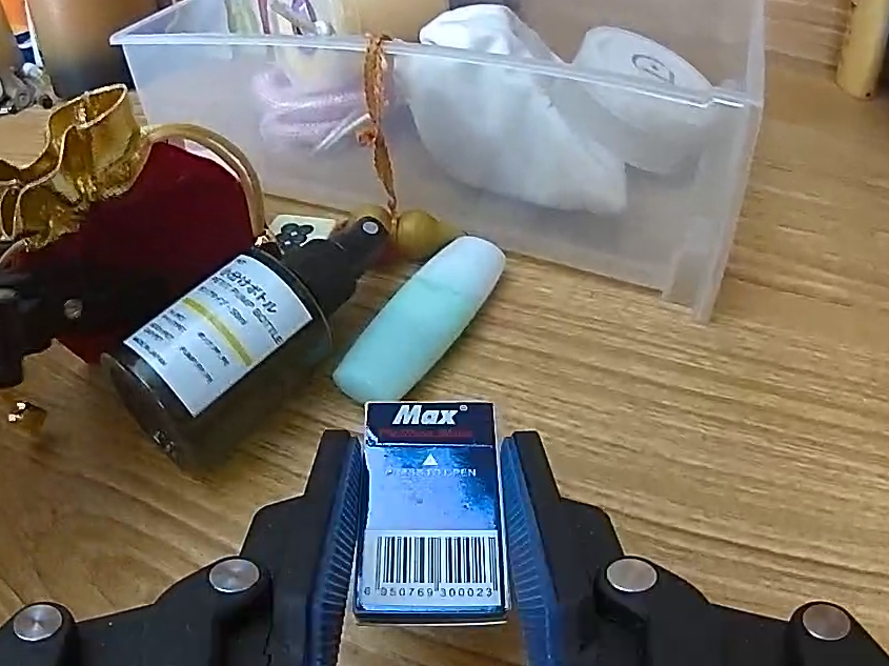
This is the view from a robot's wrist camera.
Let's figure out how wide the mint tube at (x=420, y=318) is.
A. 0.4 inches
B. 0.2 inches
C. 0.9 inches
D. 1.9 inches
C. 0.9 inches
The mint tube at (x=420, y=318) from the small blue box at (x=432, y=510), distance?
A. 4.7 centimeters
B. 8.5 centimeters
B. 8.5 centimeters
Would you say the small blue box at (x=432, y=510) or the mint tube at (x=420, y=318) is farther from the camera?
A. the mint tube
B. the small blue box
A. the mint tube
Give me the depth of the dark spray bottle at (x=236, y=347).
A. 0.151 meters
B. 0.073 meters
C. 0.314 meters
A. 0.151 meters
